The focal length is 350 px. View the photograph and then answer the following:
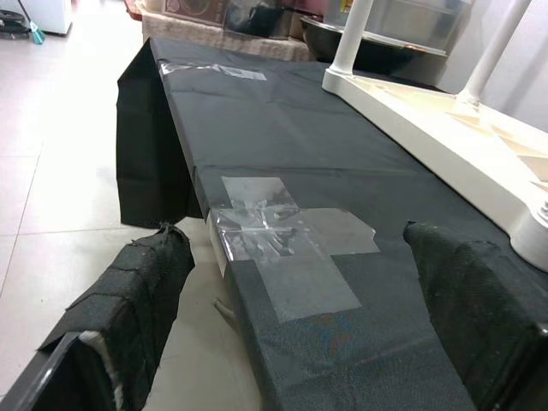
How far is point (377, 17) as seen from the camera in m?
0.885

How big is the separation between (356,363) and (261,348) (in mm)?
48

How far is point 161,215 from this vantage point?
0.930 meters

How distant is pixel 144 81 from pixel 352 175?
0.585 metres

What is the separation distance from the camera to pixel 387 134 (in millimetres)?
519

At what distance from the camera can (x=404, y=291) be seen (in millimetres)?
230

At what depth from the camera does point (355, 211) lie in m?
0.307

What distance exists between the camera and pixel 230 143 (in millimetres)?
366

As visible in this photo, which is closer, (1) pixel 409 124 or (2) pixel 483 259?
(2) pixel 483 259

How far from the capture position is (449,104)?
0.686 m

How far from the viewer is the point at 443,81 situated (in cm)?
102.7

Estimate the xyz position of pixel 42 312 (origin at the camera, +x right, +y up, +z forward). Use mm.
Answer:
(-586, -270, 873)

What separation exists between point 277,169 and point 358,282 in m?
0.152

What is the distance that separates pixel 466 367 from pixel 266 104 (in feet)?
1.532

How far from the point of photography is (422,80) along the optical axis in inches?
40.29

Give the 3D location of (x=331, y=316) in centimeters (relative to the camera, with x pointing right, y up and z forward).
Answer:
(3.1, -6.3, 19.7)

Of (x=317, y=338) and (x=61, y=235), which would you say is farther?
(x=61, y=235)

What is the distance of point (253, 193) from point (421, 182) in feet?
0.708

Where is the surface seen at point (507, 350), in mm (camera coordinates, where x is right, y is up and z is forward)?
(42, -27, 63)

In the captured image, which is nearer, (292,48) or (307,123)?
(307,123)

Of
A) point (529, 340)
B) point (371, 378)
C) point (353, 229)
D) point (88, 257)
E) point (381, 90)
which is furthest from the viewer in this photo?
point (88, 257)

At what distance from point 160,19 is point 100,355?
1131 millimetres

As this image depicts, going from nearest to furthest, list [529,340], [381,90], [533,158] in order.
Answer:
[529,340] < [533,158] < [381,90]
